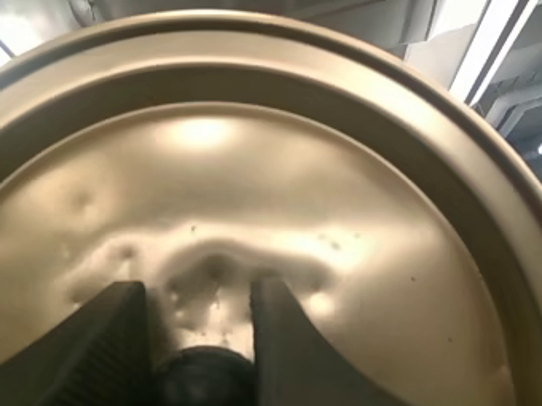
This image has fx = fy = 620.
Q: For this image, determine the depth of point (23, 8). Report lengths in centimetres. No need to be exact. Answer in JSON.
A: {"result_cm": 194}
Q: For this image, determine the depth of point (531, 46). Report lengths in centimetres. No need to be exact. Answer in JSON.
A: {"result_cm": 378}
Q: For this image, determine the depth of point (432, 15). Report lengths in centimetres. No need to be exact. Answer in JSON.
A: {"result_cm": 239}
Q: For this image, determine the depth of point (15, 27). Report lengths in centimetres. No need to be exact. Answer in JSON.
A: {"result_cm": 193}
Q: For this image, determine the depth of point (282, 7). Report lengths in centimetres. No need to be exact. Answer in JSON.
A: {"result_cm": 212}
